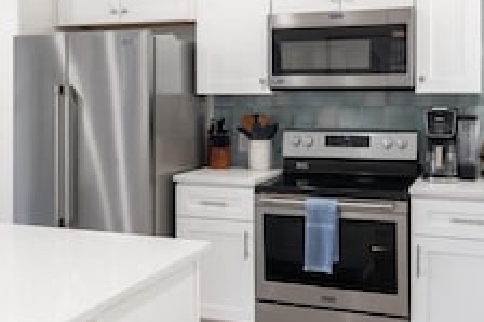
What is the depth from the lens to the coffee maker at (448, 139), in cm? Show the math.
Edges: (450, 107), (450, 178)
True span parallel to the image plane ≈ 36.6 cm
Span in the image = 178 - 107 = 71 px
Focal length ≈ 760 px
Depth = focal length * true span / span in the image = 760 * 36.6 / 71 = 391.8 cm
